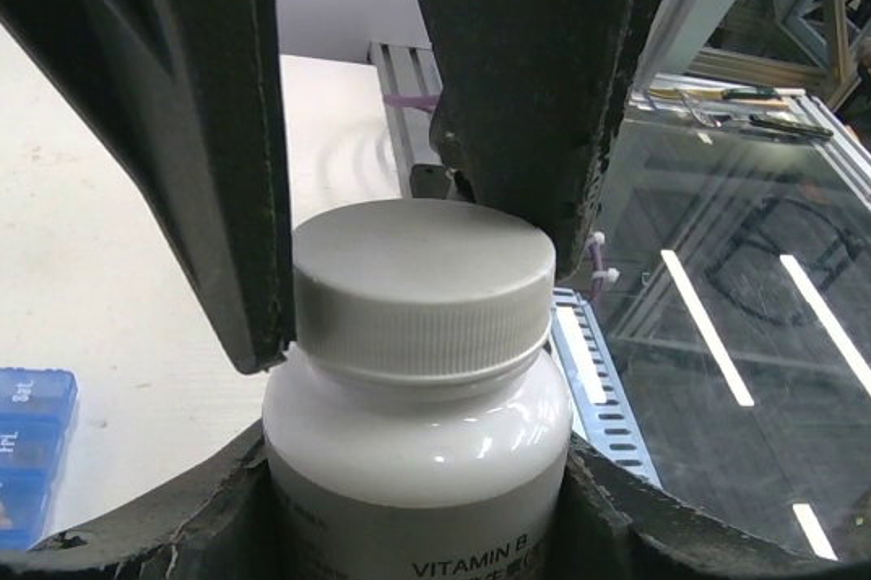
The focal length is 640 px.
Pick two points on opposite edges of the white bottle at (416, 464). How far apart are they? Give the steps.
Physical size ≈ 4.4 cm
Edge pixels: (272, 464), (563, 464)
Apparent size = 563 - 272 = 291 px
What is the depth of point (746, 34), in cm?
263.7
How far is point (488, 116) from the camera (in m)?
0.10
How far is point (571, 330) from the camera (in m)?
0.45
